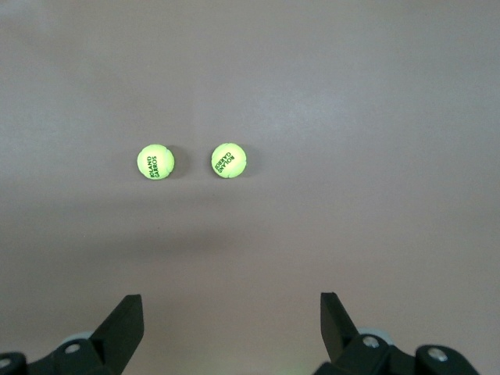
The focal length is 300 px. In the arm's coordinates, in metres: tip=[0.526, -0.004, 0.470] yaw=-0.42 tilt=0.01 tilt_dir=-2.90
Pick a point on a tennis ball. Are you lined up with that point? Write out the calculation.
Tennis ball: at (228, 156)
Going straight down, the gripper lands at: (246, 189)
Error right in the image: about -0.030 m
Error up in the image: about 0.071 m
Image right, in the arm's axes = (cos(yaw), sin(yaw)) = (cos(-0.42), sin(-0.42)) = (0.913, -0.408)
Image up, in the arm's axes = (-sin(yaw), cos(yaw)) = (0.408, 0.913)
Move = error right * image right + error up * image up = -0.030 * (0.913, -0.408) + 0.071 * (0.408, 0.913) = (0.002, 0.077) m
Target = tip + move = (0.526, -0.004) + (0.002, 0.077) = (0.528, 0.073) m
Length of the move = sqrt(0.002^2 + 0.077^2) = 0.077 m
Lined up (within 0.02 m)? 0.077 >= 0.02, so no
